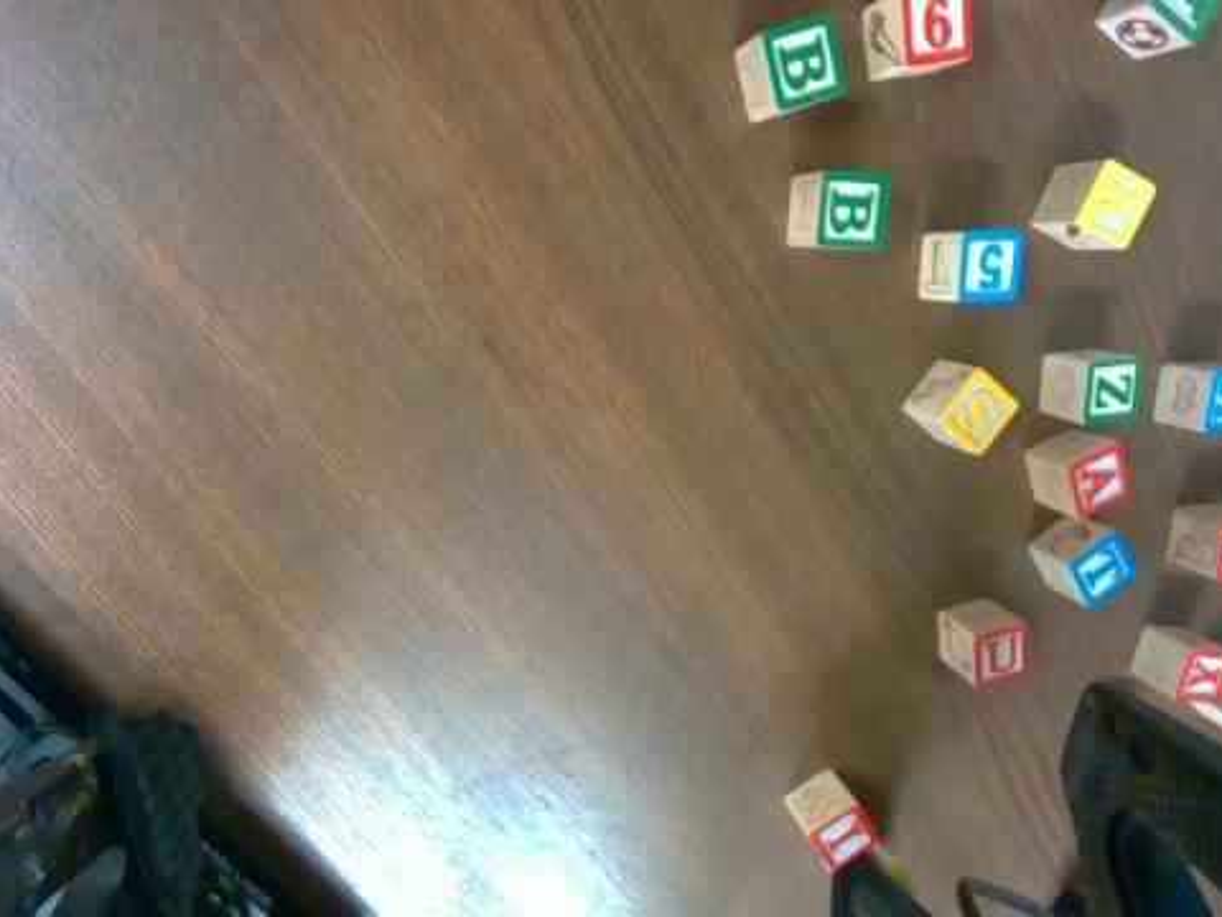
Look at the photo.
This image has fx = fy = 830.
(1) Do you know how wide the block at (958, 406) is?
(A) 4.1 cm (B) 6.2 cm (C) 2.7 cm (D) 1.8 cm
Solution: A
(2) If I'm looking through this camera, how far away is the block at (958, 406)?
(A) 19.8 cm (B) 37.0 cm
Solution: B
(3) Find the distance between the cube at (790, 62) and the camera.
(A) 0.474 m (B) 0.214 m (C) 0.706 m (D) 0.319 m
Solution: D
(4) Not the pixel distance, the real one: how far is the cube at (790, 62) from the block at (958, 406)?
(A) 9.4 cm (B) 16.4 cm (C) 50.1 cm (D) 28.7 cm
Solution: B
